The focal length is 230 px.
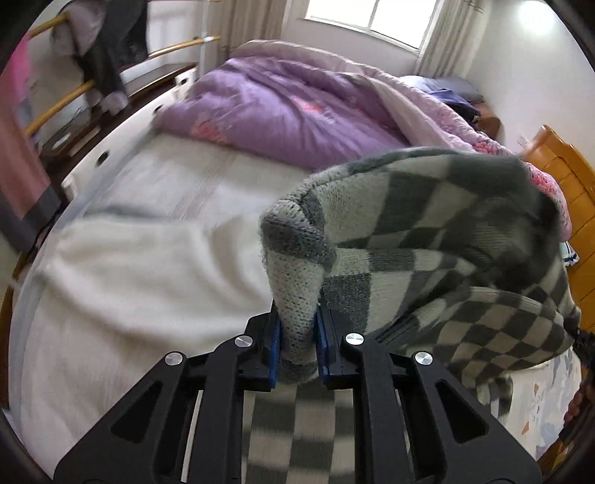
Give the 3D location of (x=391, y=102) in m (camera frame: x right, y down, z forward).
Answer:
(0.273, -0.415, 0.538)

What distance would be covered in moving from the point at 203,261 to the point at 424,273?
0.284 m

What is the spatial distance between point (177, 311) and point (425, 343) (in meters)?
0.276

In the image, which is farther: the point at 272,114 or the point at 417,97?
the point at 417,97

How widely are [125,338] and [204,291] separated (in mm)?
138

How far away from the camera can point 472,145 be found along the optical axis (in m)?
0.626

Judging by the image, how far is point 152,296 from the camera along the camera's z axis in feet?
0.860

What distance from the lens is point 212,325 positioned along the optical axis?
25.6cm

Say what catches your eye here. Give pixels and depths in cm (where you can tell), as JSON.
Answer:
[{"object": "white knit garment", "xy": [141, 268], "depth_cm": 27.9}, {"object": "clothes rack", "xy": [62, 104]}, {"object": "bed", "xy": [222, 178], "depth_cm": 43.4}, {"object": "wooden headboard", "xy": [572, 185]}]

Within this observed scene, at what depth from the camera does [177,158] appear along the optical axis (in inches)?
17.49

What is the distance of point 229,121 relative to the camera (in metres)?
0.468

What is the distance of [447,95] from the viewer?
57.31 inches

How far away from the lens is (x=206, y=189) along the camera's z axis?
40.9 cm

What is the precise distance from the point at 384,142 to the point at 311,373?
0.563m

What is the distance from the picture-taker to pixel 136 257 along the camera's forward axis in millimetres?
285

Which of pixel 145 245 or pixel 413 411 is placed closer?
pixel 413 411

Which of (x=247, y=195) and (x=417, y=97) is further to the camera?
(x=417, y=97)

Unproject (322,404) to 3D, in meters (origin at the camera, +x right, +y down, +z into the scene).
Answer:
(0.028, 0.180, 0.214)
